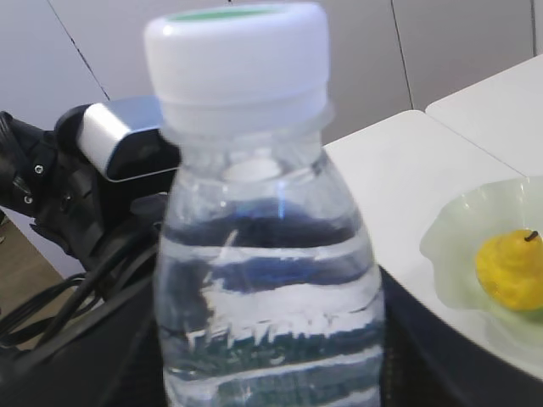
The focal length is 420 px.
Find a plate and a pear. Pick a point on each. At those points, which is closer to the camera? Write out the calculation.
Plate: pixel (458, 246), depth ≈ 46.6 cm
Pear: pixel (511, 270), depth ≈ 38.2 cm
Comparison: 38.2 < 46.6
Closer: pear
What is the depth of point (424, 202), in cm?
58.7
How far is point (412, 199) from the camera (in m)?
0.598
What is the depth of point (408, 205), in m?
0.592
